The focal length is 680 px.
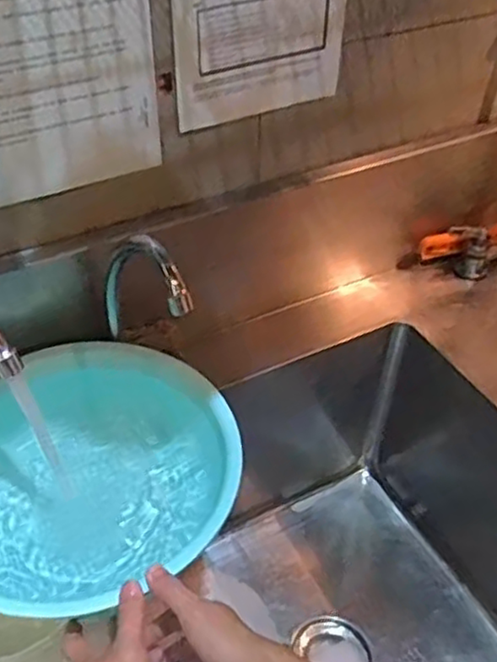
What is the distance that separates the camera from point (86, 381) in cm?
77.6

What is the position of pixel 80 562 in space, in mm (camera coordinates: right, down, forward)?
(-168, 232, 668)

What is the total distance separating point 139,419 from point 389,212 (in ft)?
2.486

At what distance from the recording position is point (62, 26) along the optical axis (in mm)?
637

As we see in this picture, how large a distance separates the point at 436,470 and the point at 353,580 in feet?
0.738

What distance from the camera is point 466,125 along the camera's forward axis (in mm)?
1008

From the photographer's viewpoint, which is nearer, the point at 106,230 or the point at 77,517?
the point at 77,517

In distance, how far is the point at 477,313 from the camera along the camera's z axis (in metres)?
1.011

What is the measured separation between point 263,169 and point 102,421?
1.216 ft

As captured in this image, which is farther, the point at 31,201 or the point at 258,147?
the point at 258,147

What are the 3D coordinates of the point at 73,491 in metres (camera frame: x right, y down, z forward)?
(-0.187, 0.172, 0.716)

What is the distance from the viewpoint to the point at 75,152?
71.7 centimetres

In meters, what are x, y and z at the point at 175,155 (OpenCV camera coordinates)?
(-0.084, -0.201, 0.780)

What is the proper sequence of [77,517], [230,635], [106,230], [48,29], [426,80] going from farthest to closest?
1. [426,80]
2. [106,230]
3. [77,517]
4. [48,29]
5. [230,635]

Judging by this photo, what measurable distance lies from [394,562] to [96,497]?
1.968 feet

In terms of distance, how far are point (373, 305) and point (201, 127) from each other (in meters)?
0.387

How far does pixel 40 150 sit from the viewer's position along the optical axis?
2.290 ft

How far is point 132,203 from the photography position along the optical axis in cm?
79.4

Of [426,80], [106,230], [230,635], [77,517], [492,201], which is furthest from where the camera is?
[492,201]

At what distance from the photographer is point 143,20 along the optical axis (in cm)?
67.1

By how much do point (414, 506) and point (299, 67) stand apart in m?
0.751

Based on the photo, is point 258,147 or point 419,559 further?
point 419,559

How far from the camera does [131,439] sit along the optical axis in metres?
0.747
